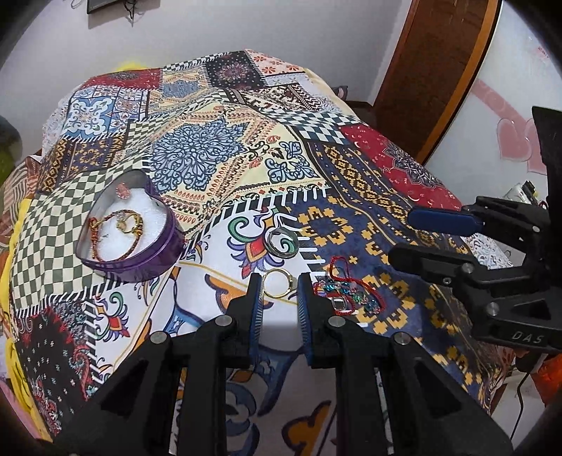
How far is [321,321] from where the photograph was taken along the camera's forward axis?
0.08 metres

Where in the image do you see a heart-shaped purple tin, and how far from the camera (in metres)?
(141,267), 0.133 metres

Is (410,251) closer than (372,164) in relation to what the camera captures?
Yes

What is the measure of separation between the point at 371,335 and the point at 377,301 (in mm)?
57

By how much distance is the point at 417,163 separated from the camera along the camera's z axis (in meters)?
0.28

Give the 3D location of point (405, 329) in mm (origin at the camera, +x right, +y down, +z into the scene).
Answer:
(75, 63, 104)

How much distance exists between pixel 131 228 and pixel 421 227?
8.99 inches

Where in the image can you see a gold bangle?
[131, 222]

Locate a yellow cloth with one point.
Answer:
[6, 288]

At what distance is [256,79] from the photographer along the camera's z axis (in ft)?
1.60

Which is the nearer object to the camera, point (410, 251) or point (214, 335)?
point (214, 335)

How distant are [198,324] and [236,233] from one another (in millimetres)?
65

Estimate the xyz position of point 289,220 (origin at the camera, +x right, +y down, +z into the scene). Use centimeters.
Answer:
(0.6, -0.4, 16.0)

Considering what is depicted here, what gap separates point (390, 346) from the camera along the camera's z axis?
63 mm

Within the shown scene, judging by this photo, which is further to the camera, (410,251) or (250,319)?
(410,251)

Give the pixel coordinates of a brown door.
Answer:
(436, 70)

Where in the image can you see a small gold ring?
[278, 294]

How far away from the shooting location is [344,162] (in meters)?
0.24

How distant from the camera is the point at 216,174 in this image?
7.79 inches

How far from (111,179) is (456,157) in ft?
4.25

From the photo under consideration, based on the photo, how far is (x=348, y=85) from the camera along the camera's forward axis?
1592mm

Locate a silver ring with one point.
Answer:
[270, 243]

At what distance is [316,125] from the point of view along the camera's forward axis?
10.41 inches
